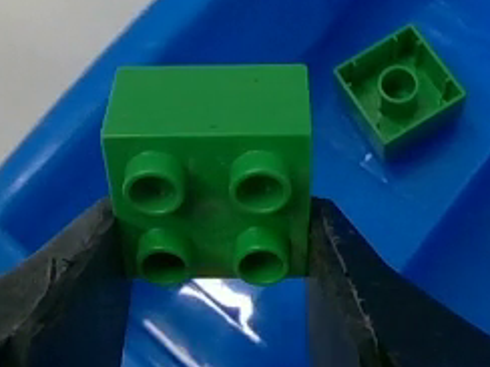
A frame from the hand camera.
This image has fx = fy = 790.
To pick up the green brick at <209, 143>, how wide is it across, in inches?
Around 1.2 in, I'd say.
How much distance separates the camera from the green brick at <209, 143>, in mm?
119 mm, roughly.
